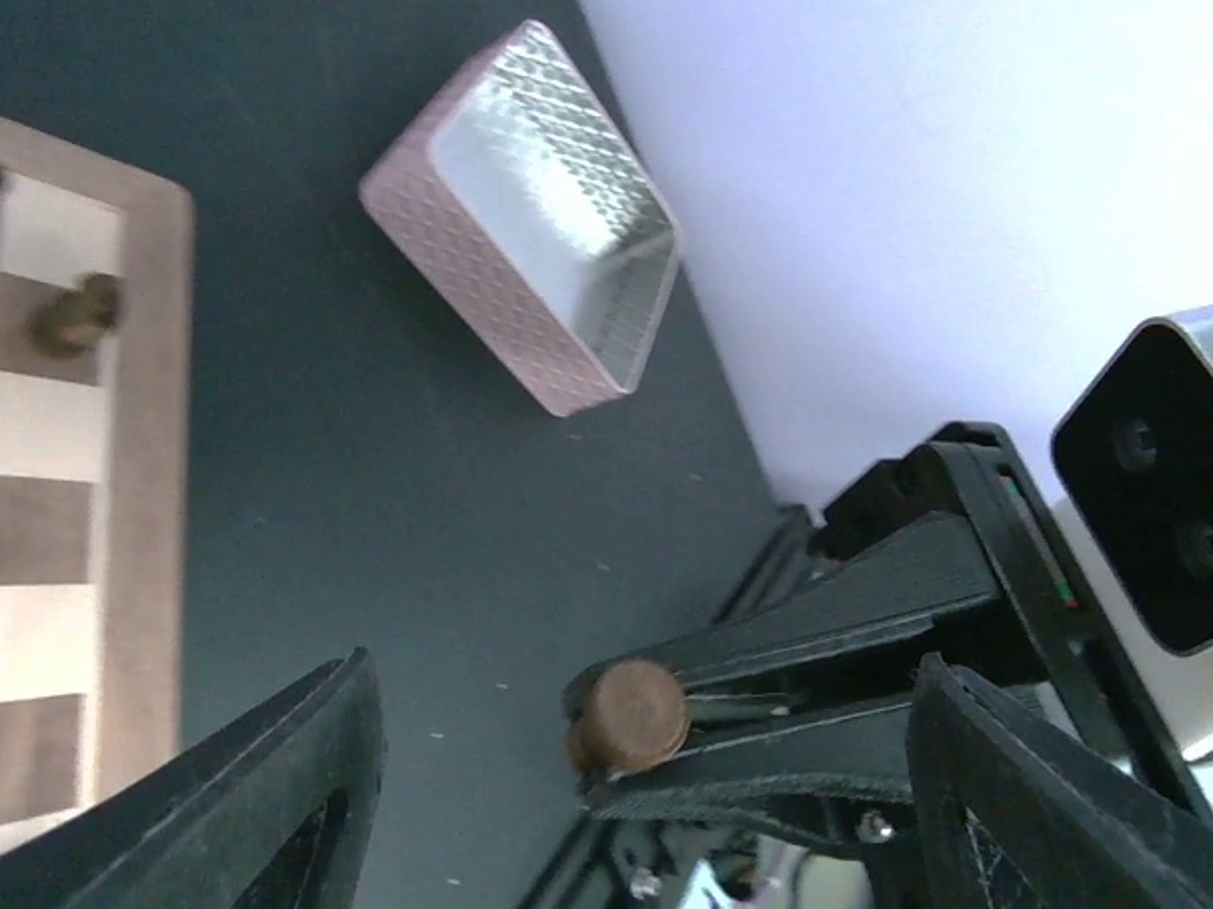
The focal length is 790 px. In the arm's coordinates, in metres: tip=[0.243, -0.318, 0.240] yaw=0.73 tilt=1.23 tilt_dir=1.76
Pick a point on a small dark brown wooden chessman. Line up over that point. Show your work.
Small dark brown wooden chessman: at (73, 323)
Going straight down, the gripper lands: left of the picture
Offset right in the picture ≈ -0.028 m (measured parallel to the ground, though from here the point appears right of the landing spot)
Offset up in the picture ≈ 0.112 m
Picture right, in the arm's axes = (cos(yaw), sin(yaw)) = (cos(0.73), sin(0.73)) = (0.745, 0.667)
Picture up, in the arm's axes = (-sin(yaw), cos(yaw)) = (-0.667, 0.745)
Move = offset right * picture right + offset up * picture up = -0.028 * (0.745, 0.667) + 0.112 * (-0.667, 0.745) = (-0.096, 0.065) m
Target = tip + move = (0.243, -0.318) + (-0.096, 0.065) = (0.147, -0.253) m
Length of the move = sqrt((-0.096)^2 + 0.065^2) = 0.116 m
Lined up already (within 0.02 m)? 0.116 >= 0.02, so no
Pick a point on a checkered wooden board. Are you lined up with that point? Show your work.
Checkered wooden board: at (91, 423)
Going straight down, the gripper lands: left of the picture
Offset right in the picture ≈ -0.008 m (measured parallel to the ground, though from here the point appears right of the landing spot)
Offset up in the picture ≈ 0.097 m
Picture right, in the arm's axes = (cos(yaw), sin(yaw)) = (cos(0.73), sin(0.73)) = (0.745, 0.667)
Picture up, in the arm's axes = (-sin(yaw), cos(yaw)) = (-0.667, 0.745)
Move = offset right * picture right + offset up * picture up = -0.008 * (0.745, 0.667) + 0.097 * (-0.667, 0.745) = (-0.071, 0.067) m
Target = tip + move = (0.243, -0.318) + (-0.071, 0.067) = (0.172, -0.251) m
Length of the move = sqrt((-0.071)^2 + 0.067^2) = 0.098 m
Lined up (within 0.02 m)? 0.098 >= 0.02, so no
